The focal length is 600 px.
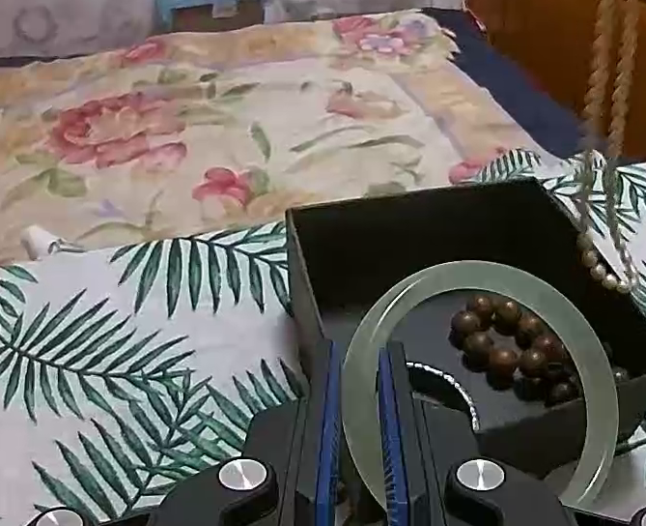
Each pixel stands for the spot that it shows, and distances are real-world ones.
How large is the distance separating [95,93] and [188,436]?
1062mm

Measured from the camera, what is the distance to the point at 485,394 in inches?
10.05

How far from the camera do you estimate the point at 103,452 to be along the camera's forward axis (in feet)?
0.760

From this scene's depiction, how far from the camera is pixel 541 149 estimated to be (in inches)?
38.01

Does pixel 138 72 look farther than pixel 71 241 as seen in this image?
Yes

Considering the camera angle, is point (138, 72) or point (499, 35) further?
point (499, 35)

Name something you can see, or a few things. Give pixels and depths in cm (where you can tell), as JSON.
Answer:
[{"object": "palm-leaf cloth", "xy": [23, 376], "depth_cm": 25.9}, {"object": "pale green jade bangle", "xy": [593, 365]}, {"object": "brown wooden bead bracelet", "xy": [515, 350]}, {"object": "long beige bead necklace", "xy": [611, 17]}, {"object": "black box", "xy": [361, 258], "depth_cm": 28.3}]

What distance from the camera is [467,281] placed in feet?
0.469

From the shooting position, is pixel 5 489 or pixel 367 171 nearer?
pixel 5 489

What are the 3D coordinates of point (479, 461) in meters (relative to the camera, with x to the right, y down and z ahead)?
(0.022, 0.029, 0.082)

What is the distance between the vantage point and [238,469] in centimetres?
8.2

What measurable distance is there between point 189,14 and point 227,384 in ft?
5.694

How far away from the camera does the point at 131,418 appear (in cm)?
24.6

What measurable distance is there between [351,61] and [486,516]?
125.8 centimetres

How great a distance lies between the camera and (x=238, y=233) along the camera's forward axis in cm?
33.8

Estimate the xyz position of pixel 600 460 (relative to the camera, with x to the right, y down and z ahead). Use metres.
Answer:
(0.064, 0.048, 0.124)

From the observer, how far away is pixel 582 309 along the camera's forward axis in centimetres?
25.4

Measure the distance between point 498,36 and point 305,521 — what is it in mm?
2201
